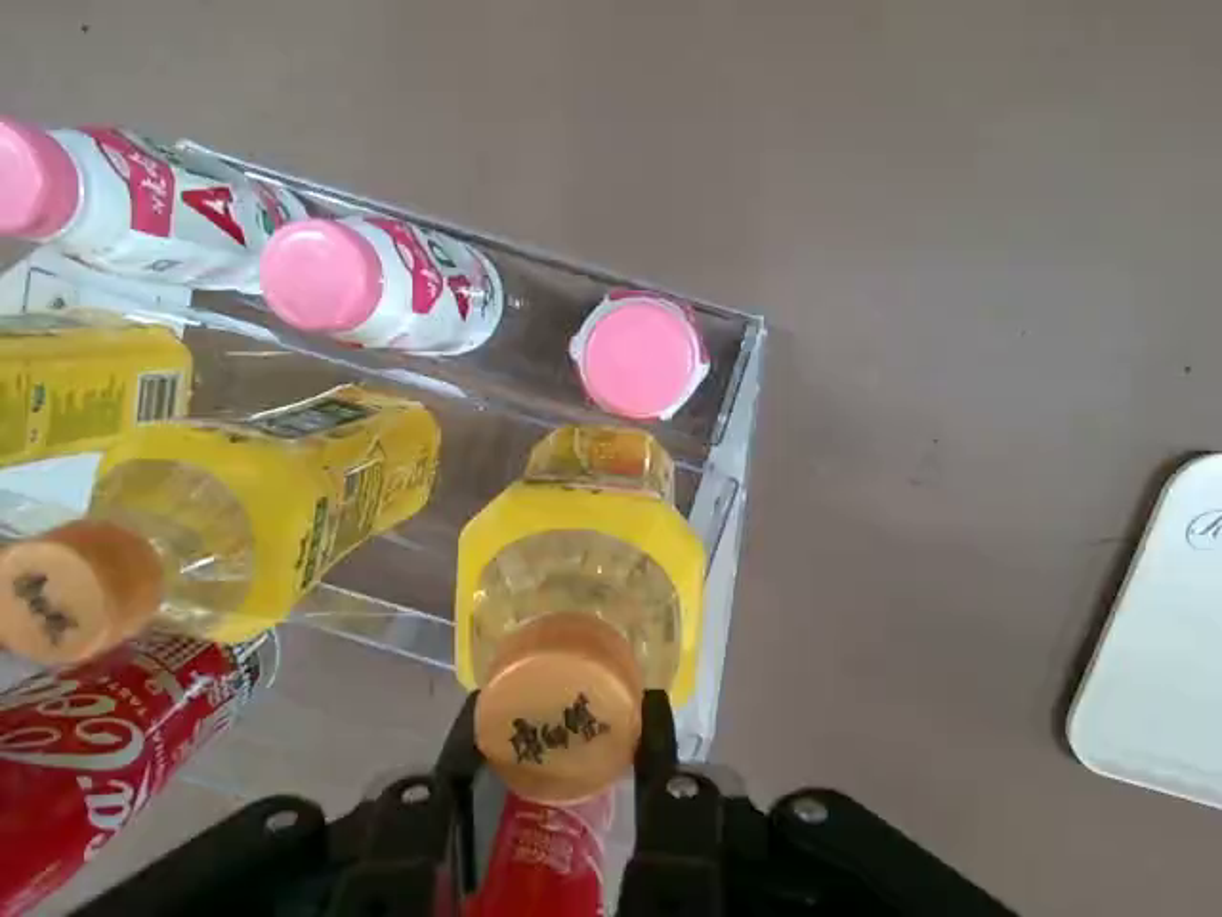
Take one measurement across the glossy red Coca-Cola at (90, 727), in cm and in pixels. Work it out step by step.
Physical span ≈ 4.8 cm
Opposite edges: (38, 675), (155, 793)
Apparent span = sqrt((155 - 38)^2 + (793 - 675)^2) = 166 px
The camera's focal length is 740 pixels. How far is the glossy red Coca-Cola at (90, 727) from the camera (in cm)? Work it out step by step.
Distance = focal length * physical span / apparent span = 740 * 4.8 / 166 = 21.4 cm
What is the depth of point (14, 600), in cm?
15.7
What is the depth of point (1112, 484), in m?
0.458
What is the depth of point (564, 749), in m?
0.130
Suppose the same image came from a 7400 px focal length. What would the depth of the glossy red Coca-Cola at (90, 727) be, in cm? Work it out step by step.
Distance = focal length * physical span / apparent span = 7400 * 4.8 / 166 = 214.0 cm
